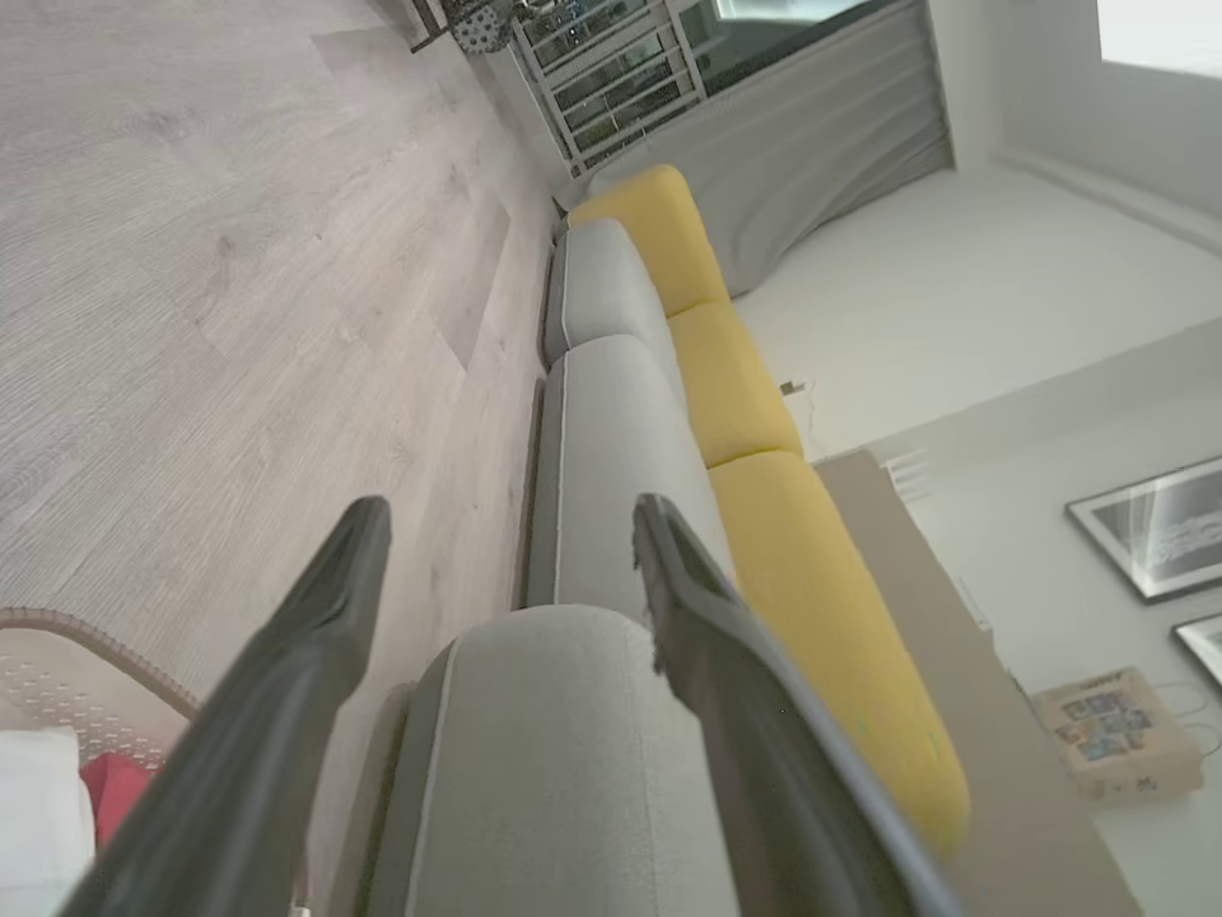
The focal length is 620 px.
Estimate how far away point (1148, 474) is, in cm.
193.4
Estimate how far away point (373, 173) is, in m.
1.36
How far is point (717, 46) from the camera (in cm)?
341.0
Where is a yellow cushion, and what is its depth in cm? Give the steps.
Pixel: (648, 201)
Opposite edges: (619, 185), (678, 312)
Span in pixels = sqrt((678 - 619)^2 + (312 - 185)^2) = 140 px
True span ≈ 64.8 cm
Distance from the camera = focal length * true span / span in pixels = 620 * 64.8 / 140 = 287.0 cm
